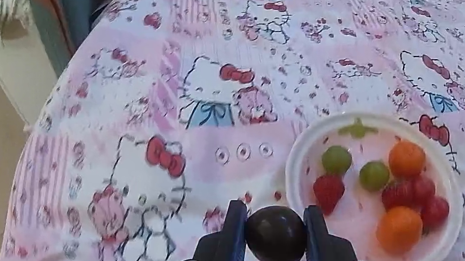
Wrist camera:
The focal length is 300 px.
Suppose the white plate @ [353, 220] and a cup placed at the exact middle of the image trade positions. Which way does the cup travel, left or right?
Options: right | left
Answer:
right
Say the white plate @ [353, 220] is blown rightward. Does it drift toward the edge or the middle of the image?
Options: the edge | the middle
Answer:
the edge
